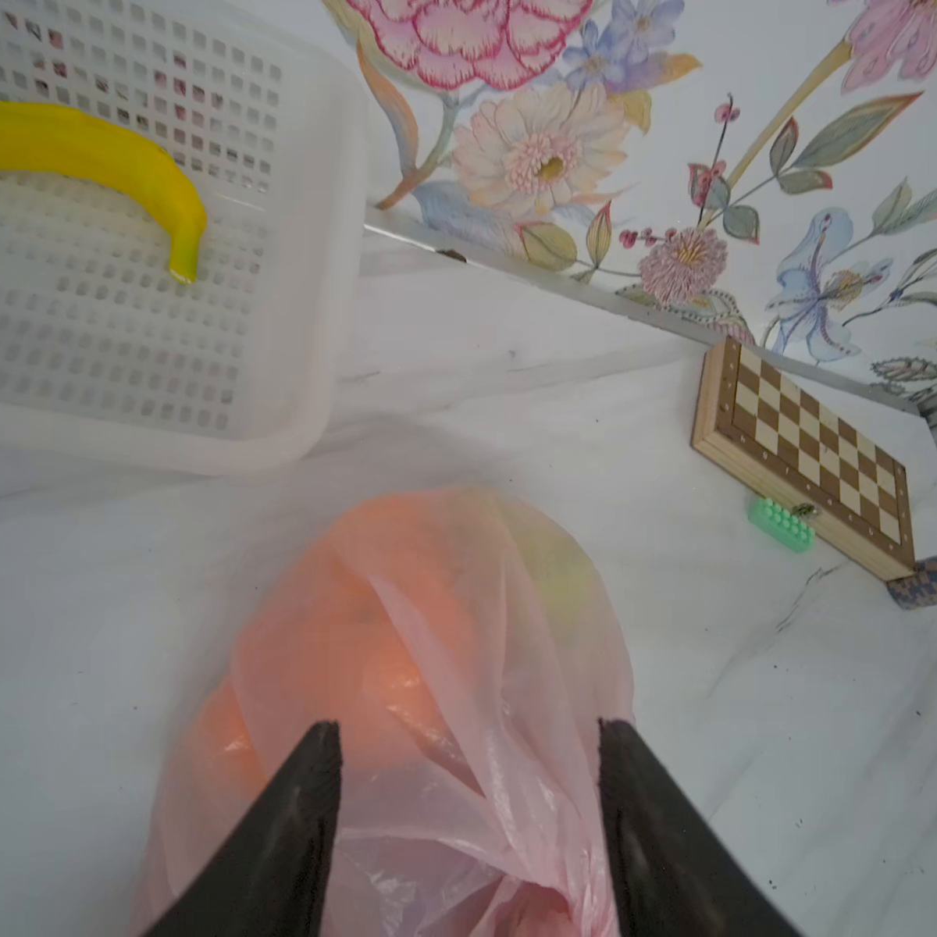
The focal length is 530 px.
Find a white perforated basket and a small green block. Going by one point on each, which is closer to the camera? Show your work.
White perforated basket: at (12, 342), depth ≈ 27.6 cm
Small green block: at (780, 525), depth ≈ 45.7 cm
Compare the depths: 27.6 < 45.7
Answer: white perforated basket
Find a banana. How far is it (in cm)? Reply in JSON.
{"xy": [55, 154], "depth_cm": 30.3}
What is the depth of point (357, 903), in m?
0.160
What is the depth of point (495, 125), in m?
0.404
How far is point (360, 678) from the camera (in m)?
0.182
